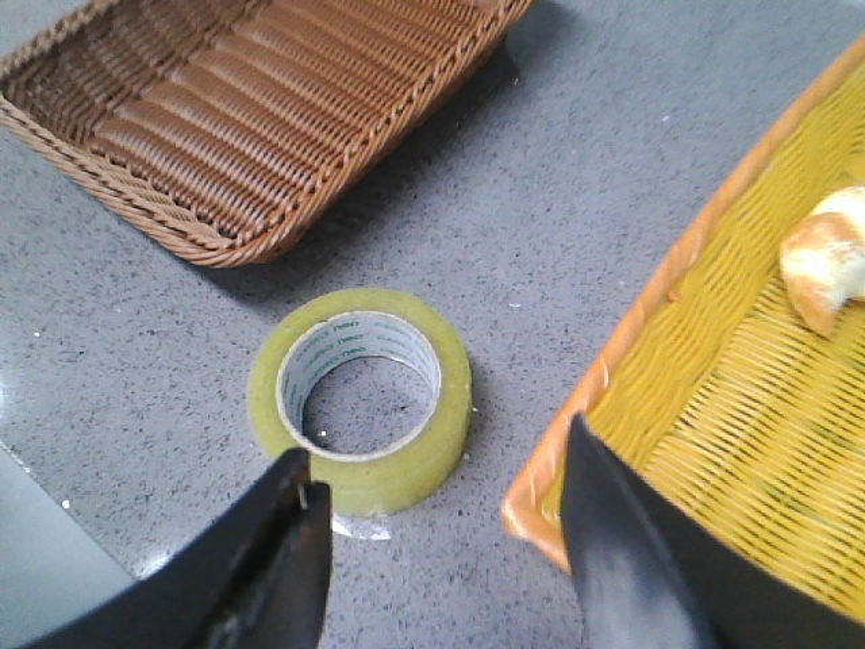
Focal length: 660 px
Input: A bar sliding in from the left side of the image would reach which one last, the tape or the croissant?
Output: the croissant
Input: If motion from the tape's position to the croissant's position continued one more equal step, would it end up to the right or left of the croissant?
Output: right
